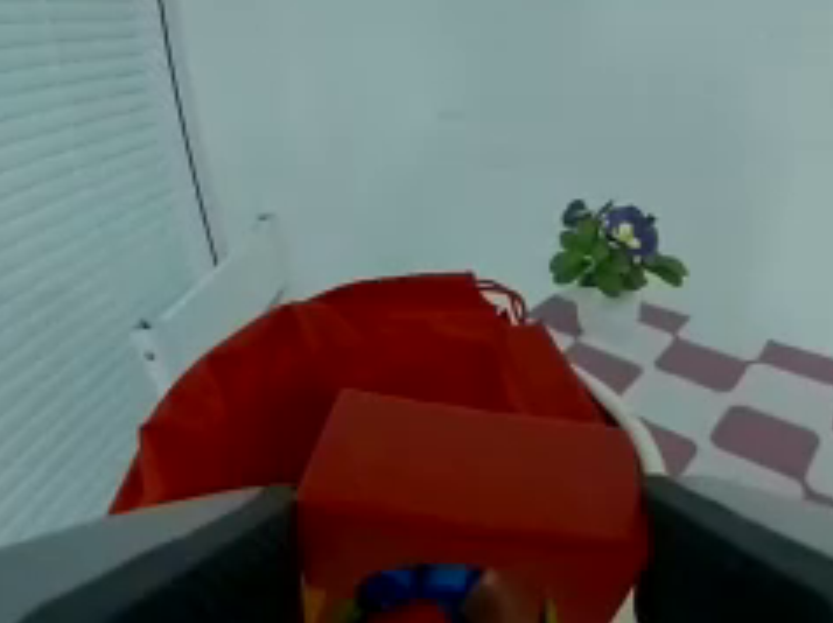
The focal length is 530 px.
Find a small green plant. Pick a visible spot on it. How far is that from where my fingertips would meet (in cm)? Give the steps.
Where the fingertips would meet: at (506, 479), depth: about 11.0 cm
Small green plant: at (610, 250), depth: about 49.6 cm
Ahead = object depth - fingertip depth = 49.6 - 11.0 = 38.6 cm
Right of the fingertips: about 12.6 cm
Down from the fingertips: about -4.1 cm
Total distance = sqrt(ahead^2 + right^2 + down^2) = sqrt(38.6^2 + 12.6^2 + (-4.1)^2) = 40.8 cm
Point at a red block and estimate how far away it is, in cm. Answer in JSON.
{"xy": [530, 498], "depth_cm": 8.2}
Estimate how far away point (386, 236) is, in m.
0.982
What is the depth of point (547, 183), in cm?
87.3
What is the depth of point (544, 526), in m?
0.078
